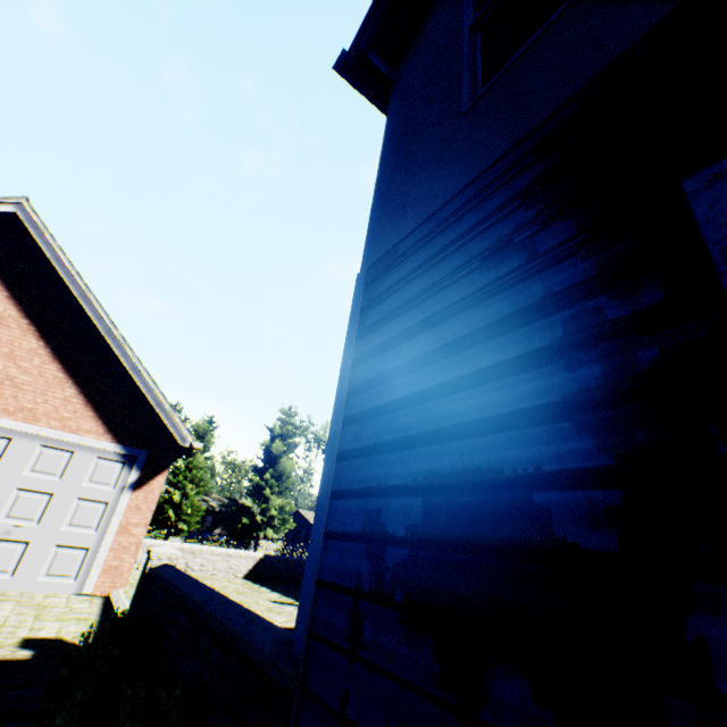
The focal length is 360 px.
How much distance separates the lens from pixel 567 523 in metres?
1.12

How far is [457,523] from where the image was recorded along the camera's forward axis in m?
1.44

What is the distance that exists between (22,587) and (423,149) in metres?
10.3

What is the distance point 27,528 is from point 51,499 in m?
0.61

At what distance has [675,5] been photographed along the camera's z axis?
1.51 metres

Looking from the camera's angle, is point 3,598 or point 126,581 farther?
point 126,581

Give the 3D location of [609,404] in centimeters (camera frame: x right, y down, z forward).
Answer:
(78, 13, 115)

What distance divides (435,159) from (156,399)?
8692 mm

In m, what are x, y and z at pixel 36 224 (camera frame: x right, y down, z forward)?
(-7.71, -3.29, 8.59)

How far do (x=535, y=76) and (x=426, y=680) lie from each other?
3.04 meters

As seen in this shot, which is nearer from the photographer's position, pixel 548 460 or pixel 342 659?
pixel 548 460

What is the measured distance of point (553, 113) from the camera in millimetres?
1881

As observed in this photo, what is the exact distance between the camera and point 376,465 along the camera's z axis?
2.00 metres

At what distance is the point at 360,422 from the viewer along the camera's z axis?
229cm

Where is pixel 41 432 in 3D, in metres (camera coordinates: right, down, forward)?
(-7.00, 1.49, 7.91)

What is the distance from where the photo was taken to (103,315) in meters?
8.75

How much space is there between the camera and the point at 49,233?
861 cm

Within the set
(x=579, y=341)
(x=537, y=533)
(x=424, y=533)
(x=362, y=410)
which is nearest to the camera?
(x=537, y=533)

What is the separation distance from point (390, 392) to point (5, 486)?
369 inches

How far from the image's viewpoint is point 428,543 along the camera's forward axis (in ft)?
4.98

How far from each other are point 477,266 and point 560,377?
840 mm

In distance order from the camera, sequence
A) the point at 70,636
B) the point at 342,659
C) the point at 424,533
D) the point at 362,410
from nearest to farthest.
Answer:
the point at 424,533 < the point at 342,659 < the point at 362,410 < the point at 70,636

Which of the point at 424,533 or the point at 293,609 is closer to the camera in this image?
the point at 424,533
